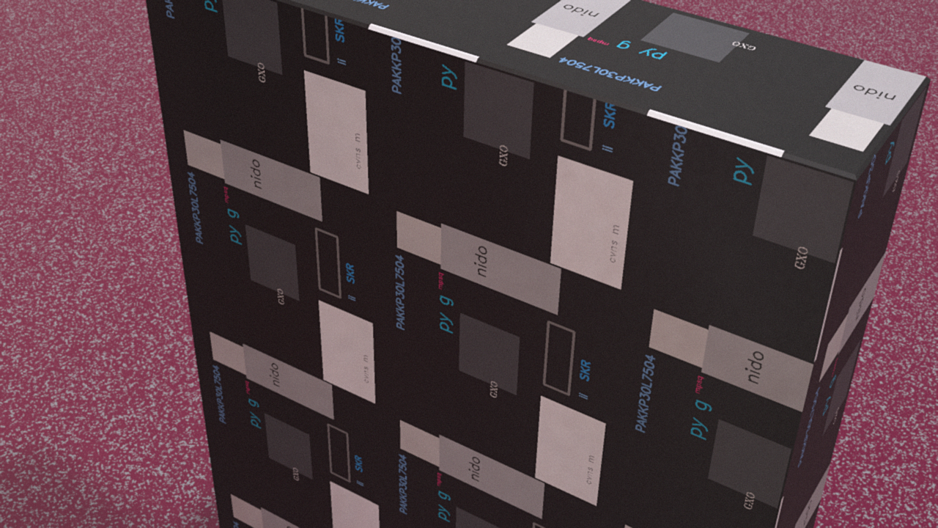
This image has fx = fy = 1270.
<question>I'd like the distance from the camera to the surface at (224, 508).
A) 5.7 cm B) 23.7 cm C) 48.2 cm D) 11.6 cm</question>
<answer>C) 48.2 cm</answer>
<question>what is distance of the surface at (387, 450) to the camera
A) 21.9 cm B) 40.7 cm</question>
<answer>B) 40.7 cm</answer>
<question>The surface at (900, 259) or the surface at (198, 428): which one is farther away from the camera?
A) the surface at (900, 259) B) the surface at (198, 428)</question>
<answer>A) the surface at (900, 259)</answer>
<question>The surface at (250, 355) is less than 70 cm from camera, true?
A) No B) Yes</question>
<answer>B) Yes</answer>
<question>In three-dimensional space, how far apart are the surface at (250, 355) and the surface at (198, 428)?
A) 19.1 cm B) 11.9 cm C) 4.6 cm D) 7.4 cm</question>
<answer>A) 19.1 cm</answer>
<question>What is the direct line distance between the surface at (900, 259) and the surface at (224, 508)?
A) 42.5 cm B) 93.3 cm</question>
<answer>A) 42.5 cm</answer>
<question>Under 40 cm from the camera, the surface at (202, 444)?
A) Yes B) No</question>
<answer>B) No</answer>
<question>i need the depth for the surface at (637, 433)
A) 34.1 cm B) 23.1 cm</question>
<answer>A) 34.1 cm</answer>
